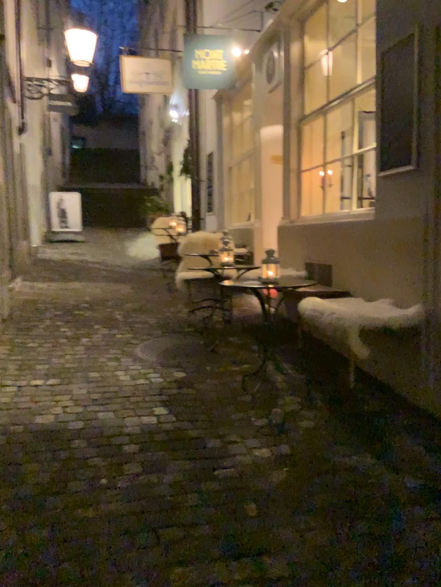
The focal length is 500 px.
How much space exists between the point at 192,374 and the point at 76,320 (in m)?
1.72

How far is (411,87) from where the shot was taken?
9.50 feet

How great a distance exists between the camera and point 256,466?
2.45 m

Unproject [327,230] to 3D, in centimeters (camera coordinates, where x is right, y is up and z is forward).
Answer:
(88, 52, 414)

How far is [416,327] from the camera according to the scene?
2.90m

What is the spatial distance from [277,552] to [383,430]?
1107 mm

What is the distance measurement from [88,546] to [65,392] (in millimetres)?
1454

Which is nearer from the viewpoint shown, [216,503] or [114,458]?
[216,503]

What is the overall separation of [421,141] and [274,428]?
1.83 meters

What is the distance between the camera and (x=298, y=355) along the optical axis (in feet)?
12.9

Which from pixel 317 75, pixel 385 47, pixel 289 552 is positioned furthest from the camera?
pixel 317 75

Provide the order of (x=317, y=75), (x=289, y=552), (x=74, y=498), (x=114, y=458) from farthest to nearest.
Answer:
1. (x=317, y=75)
2. (x=114, y=458)
3. (x=74, y=498)
4. (x=289, y=552)

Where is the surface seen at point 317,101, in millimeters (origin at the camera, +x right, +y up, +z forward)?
(902, 1791, 4645)

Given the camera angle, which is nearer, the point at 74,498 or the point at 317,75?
the point at 74,498

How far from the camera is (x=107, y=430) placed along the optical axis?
271cm

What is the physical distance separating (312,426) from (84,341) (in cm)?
222

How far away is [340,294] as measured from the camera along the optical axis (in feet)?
13.0

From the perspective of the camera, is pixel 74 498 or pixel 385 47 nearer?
pixel 74 498

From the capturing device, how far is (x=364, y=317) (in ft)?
9.73

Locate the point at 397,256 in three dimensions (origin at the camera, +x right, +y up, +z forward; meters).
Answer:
(1.11, 0.23, 3.14)

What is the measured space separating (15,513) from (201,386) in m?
1.60

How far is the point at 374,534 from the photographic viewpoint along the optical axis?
195 centimetres

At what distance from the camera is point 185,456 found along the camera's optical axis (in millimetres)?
2507
